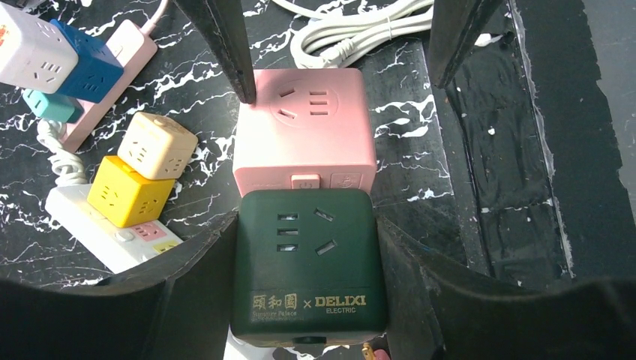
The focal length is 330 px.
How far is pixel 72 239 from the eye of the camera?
0.452 m

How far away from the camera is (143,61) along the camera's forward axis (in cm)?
41.3

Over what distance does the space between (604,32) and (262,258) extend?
36.5cm

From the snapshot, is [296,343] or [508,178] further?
[508,178]

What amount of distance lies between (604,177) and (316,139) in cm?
30.1

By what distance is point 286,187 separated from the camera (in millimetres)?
139

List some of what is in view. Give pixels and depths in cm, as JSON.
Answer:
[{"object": "pink socket cube", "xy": [304, 131], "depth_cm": 13.6}, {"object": "dark green socket cube", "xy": [307, 262], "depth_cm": 11.7}]

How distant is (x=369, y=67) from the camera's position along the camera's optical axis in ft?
1.128

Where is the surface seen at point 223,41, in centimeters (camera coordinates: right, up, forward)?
(-3.0, 4.7, 10.7)

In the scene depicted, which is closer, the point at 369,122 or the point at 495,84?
the point at 369,122

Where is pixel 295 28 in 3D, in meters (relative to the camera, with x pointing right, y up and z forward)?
(-0.018, 0.176, 0.366)

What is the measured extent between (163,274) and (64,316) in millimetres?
34

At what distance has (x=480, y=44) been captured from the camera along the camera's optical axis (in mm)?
317

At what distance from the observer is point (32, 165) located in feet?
1.559

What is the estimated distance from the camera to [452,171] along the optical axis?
0.321 m

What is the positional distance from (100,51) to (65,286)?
0.327 m

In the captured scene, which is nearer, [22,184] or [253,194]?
[253,194]

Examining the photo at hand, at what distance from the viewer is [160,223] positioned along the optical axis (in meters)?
0.401
